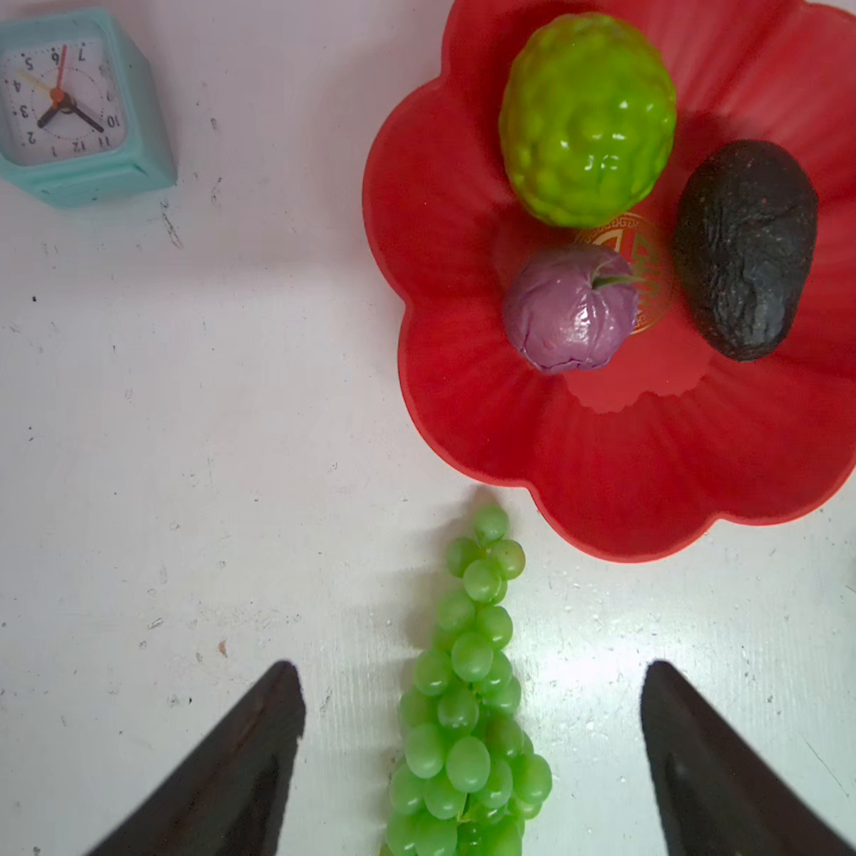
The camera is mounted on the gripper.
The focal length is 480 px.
If a hand at the photo's centre reaches for the wrinkled purple round fruit at 573,295, does it go left or right? Answer: right
Panning which way, left or right, would be sensible if you want the bumpy lime-green ball at 588,114 centred in the shot? Answer: right
Which way, right or left in the camera view, would the black avocado at 745,239 need to slide to close the horizontal gap with the bumpy lime-green ball at 588,114? Answer: left
Suppose the image is mirrored top-to-bottom; is the wrinkled purple round fruit at 573,295 then positioned higher in it than the bumpy lime-green ball at 588,114? Answer: yes
Consider two statements: the black avocado at 745,239 is to the right of the wrinkled purple round fruit at 573,295, and the black avocado at 745,239 is to the left of the wrinkled purple round fruit at 573,295. Which statement holds, the second claim or the first claim? Answer: the first claim
